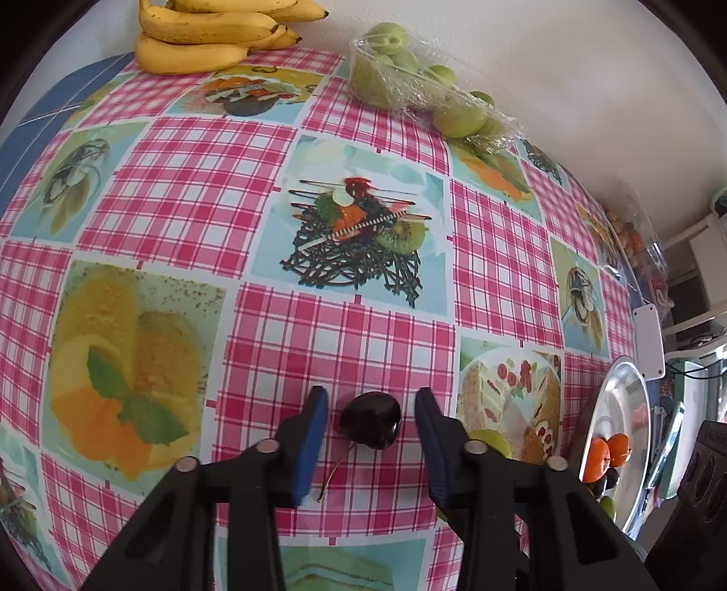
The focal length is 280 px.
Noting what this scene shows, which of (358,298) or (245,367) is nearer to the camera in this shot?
(245,367)

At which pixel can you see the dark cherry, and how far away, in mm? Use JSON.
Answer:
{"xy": [370, 419], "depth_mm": 112}

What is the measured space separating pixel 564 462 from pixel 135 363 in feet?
0.578

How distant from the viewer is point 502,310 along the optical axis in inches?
7.03

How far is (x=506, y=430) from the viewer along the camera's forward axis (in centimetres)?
15.6

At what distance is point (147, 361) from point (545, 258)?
301mm

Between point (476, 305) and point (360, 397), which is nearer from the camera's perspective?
point (360, 397)

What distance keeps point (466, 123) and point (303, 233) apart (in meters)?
0.182

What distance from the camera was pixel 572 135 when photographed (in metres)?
0.268

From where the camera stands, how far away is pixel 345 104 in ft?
0.610

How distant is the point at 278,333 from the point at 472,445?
0.314 ft

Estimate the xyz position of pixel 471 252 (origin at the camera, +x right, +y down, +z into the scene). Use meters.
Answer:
(0.072, -0.047, 0.181)

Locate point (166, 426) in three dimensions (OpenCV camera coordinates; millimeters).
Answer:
(-93, 49, 97)

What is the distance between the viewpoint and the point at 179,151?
0.128m

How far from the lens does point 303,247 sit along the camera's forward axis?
142mm

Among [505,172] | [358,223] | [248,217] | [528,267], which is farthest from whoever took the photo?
[505,172]

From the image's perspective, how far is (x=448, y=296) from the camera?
16.5cm

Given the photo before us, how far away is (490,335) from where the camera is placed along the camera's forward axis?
16.8 centimetres
